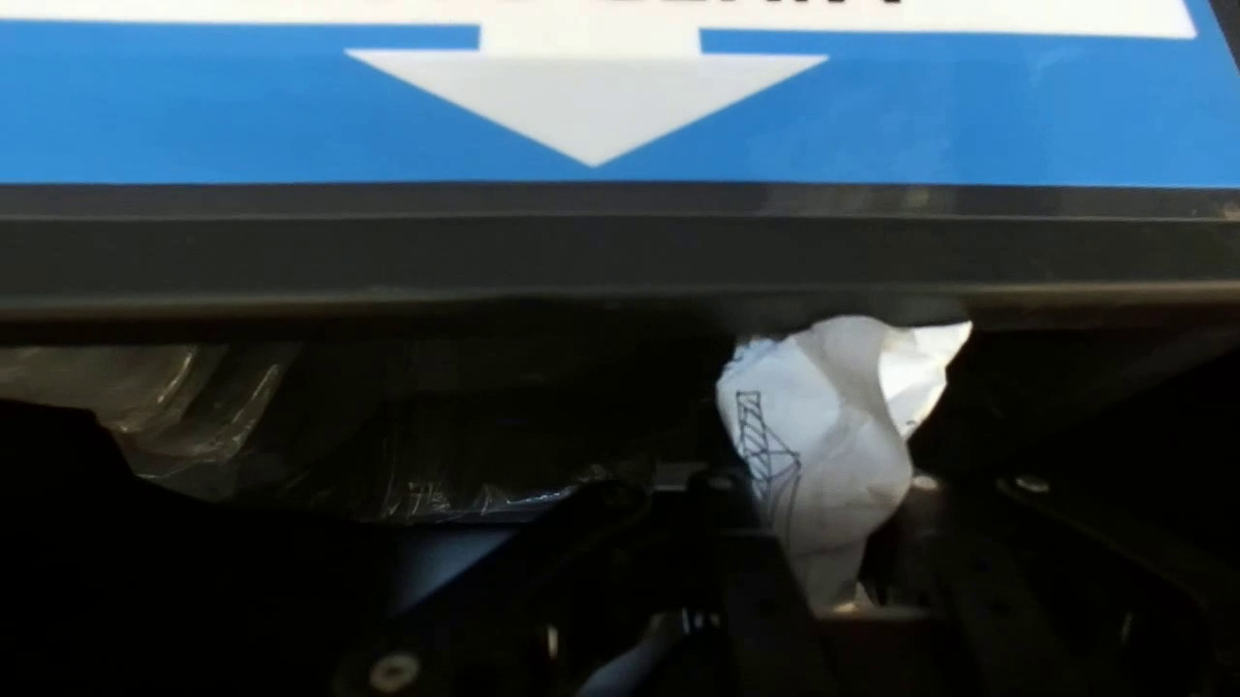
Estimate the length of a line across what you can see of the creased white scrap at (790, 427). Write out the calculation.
Real size ≈ 3.8 cm
Edges: (716, 399), (913, 475)
Apparent size = sqrt((913 - 716)^2 + (475 - 399)^2) = 211 px
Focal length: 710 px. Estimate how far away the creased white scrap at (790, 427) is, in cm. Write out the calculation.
Depth = focal length * real size / apparent size = 710 * 3.8 / 211 = 12.8 cm
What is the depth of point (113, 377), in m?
0.222
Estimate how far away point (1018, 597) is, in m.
0.089
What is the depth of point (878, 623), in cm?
9.5
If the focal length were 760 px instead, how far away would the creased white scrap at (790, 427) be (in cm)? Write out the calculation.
Depth = focal length * real size / apparent size = 760 * 3.8 / 211 = 13.7 cm
